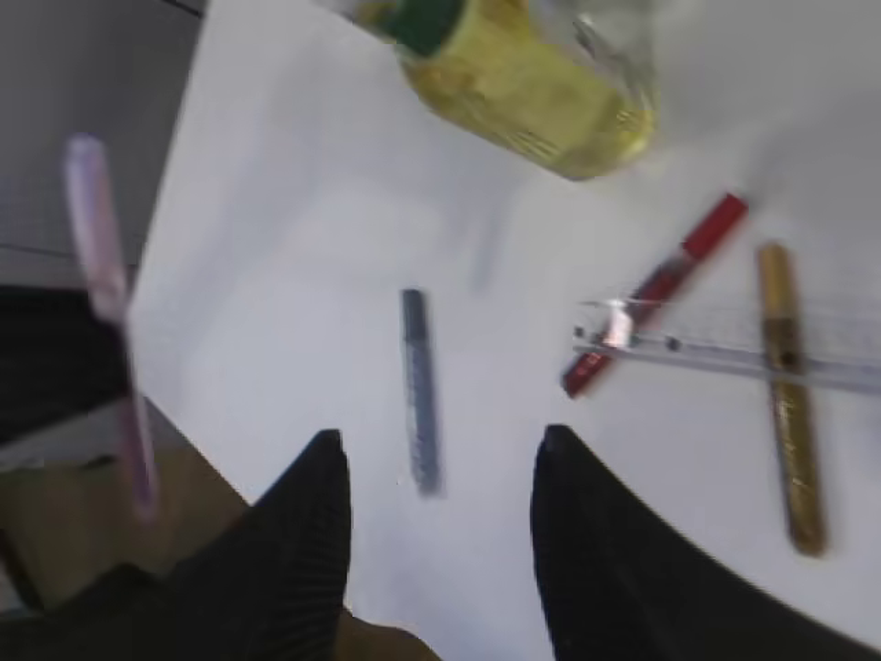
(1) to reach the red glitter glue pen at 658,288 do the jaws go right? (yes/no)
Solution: yes
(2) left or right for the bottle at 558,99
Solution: Right for the bottle at 558,99.
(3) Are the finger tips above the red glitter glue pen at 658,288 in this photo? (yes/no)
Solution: No.
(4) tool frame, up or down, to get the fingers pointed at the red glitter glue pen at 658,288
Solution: Move down.
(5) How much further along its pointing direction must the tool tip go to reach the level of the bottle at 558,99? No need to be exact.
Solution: It's 0.21 meters.
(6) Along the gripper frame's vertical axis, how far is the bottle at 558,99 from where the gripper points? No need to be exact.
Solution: The gripper should go 0.03 meters up.
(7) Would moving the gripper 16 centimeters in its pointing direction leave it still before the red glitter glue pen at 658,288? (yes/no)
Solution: yes
